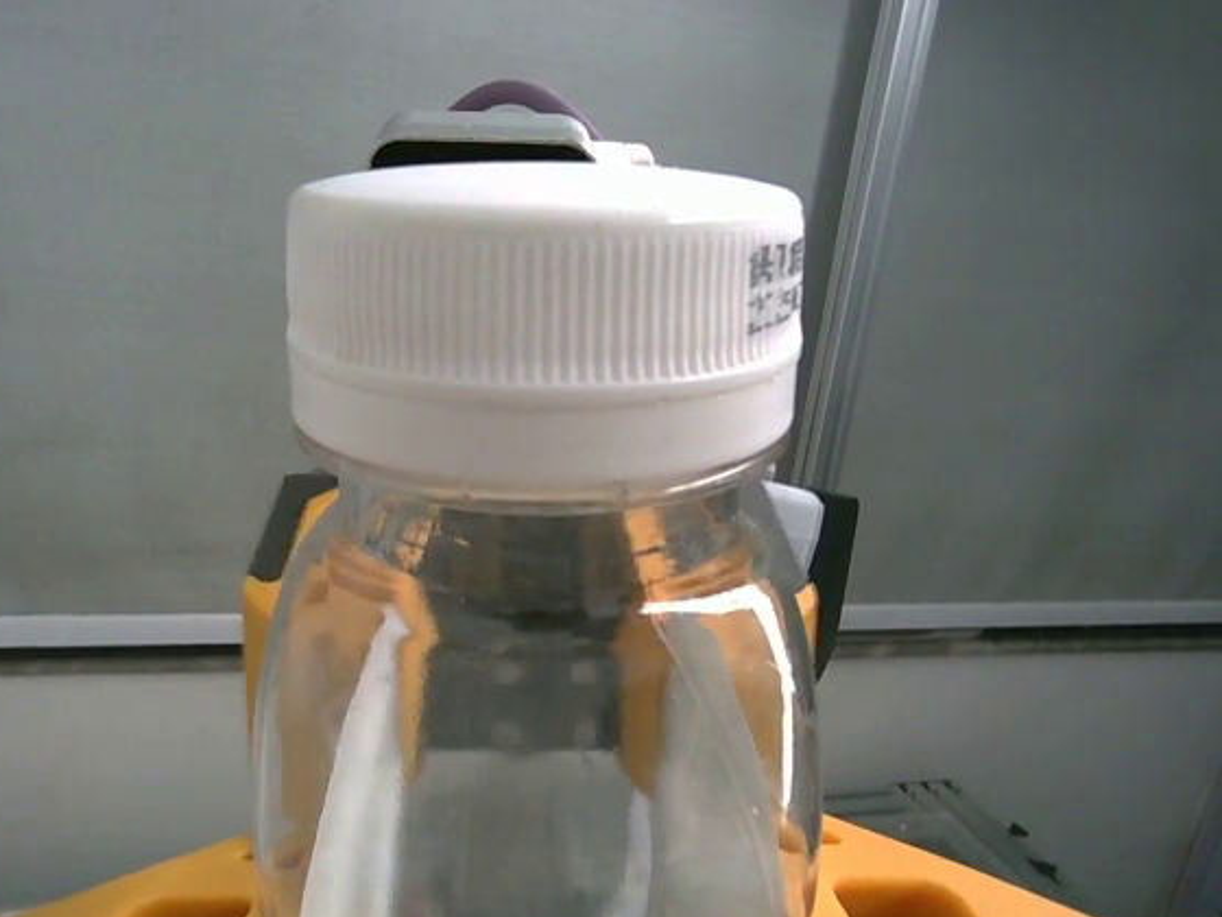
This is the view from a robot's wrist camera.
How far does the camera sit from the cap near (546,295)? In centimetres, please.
5.3cm.
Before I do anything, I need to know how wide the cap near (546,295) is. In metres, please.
Just about 0.022m.
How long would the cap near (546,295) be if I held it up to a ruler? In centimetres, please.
It comes to about 3.8cm.
